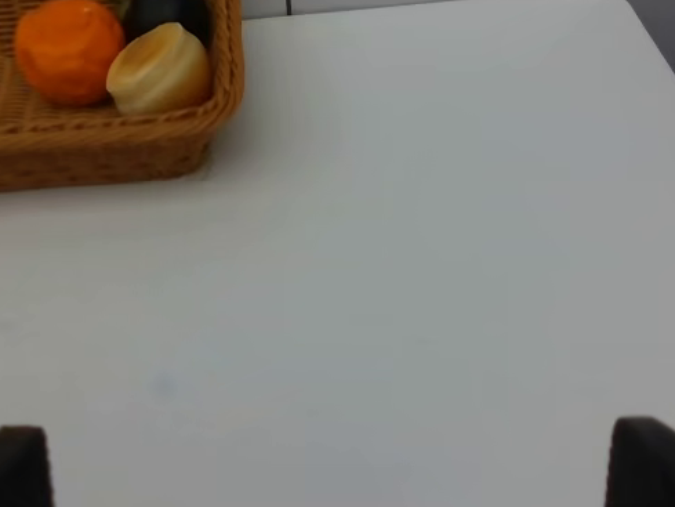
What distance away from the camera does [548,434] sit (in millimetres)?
406

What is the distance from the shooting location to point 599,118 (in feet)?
1.831

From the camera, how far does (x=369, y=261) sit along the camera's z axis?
0.481m

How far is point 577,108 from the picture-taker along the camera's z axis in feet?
1.853

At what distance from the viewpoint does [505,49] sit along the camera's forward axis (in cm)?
61.0

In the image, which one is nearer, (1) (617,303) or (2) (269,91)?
(1) (617,303)

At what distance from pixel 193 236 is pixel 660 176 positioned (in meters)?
0.287

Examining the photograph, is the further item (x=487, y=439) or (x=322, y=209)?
(x=322, y=209)

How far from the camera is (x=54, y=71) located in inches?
21.19

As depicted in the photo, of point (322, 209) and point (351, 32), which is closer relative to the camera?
point (322, 209)

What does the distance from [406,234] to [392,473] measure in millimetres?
154

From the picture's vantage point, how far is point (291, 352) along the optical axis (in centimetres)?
44.0

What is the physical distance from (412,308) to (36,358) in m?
0.204

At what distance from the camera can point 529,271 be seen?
1.553ft

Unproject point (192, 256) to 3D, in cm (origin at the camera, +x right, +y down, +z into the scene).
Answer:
(-8.5, 0.2, 48.7)

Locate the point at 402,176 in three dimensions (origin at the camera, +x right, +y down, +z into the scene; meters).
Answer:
(0.041, -0.049, 0.527)

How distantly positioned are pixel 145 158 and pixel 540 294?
0.246m
